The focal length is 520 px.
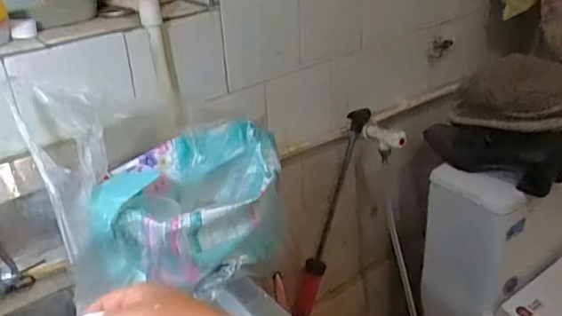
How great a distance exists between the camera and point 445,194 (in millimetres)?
998

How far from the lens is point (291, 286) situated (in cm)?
106.4

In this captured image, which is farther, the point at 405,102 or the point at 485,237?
the point at 405,102

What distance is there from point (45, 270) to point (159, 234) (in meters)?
0.212

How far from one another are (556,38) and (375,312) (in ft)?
2.495

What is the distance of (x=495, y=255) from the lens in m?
0.956

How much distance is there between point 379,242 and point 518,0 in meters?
0.613

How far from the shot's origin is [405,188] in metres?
1.224

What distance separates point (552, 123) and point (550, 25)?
29.9 centimetres

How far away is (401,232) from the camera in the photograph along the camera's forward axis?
1.271m

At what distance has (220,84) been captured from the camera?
2.680ft

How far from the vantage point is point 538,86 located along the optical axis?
0.826 meters

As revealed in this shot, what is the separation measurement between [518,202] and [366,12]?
439 mm

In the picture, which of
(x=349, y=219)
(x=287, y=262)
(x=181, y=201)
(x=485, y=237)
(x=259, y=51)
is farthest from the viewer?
(x=349, y=219)

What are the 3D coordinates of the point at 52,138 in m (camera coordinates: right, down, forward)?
(-0.304, -0.025, 0.690)

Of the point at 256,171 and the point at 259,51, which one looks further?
the point at 259,51

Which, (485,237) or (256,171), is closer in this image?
(256,171)

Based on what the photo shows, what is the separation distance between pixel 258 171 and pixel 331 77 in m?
0.412

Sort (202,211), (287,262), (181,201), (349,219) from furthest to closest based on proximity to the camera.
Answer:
(349,219), (287,262), (181,201), (202,211)

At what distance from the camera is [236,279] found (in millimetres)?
615

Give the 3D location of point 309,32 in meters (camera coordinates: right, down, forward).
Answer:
(0.049, -0.214, 0.883)

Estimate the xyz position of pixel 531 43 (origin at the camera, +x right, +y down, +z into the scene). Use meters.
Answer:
(0.536, -0.247, 1.112)

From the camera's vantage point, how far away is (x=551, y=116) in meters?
0.850
